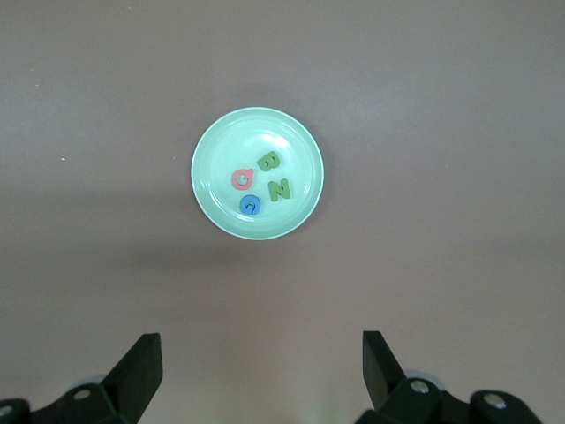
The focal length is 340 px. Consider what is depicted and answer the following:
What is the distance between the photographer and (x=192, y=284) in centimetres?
56.5

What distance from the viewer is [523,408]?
93 millimetres

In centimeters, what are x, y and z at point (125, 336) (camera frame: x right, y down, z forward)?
(-27.2, 21.0, 58.1)

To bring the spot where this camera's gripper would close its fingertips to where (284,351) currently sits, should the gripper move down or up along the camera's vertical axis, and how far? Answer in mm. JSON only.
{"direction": "down", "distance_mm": 179}

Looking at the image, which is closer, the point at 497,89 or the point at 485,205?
the point at 497,89

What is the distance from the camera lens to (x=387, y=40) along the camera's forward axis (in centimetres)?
49.8

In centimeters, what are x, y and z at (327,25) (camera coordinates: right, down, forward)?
(6.2, -27.4, 49.4)

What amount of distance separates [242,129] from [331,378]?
0.453m

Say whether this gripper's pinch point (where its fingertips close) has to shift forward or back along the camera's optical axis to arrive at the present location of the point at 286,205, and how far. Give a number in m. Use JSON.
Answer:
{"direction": "forward", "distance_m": 0.371}

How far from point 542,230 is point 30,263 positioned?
33.16 inches

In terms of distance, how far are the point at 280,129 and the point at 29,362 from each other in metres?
0.586

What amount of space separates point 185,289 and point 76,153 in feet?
0.895

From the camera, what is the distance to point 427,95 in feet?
1.686

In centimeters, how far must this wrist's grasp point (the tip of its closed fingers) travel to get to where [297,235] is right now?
39.0

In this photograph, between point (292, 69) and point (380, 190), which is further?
point (380, 190)

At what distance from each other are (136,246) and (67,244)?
0.112m

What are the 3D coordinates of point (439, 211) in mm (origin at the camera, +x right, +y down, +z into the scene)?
(249, -3, 548)

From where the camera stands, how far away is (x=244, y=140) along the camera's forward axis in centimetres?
51.7

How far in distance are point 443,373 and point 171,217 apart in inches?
21.41

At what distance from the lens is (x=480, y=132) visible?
52.5 centimetres

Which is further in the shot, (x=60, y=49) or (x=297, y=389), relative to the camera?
(x=297, y=389)

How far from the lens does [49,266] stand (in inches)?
21.87

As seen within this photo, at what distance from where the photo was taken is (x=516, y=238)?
0.558 metres

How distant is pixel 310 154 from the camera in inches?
20.29

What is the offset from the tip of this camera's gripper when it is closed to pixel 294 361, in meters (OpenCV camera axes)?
(0.028, 0.199, 0.431)
